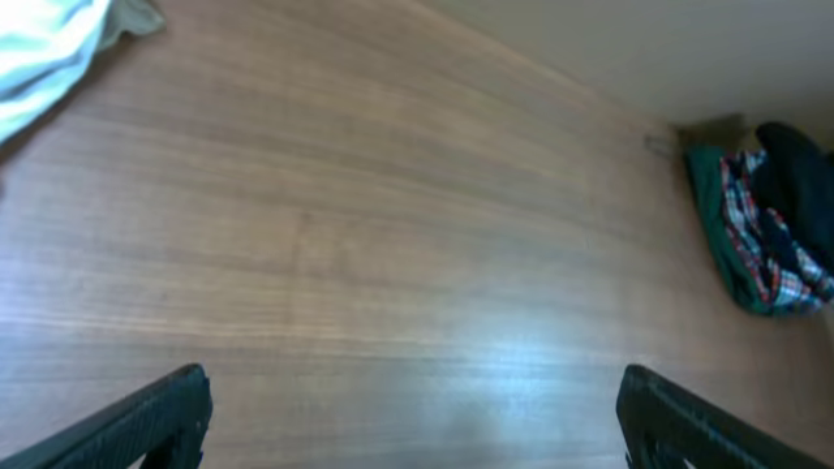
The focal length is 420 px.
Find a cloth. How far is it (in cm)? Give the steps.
Location: (795, 288)
Opposite edges: (726, 155), (808, 310)
Size in pixels = sqrt((808 - 726)**2 + (310 - 155)**2) = 175 px
Real size ~ 24.2 cm
Depth = focal length * real size / size in pixels = 420 * 24.2 / 175 = 58.1 cm
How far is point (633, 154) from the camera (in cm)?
59.8
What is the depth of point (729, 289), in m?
0.60
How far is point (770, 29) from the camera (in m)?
0.50
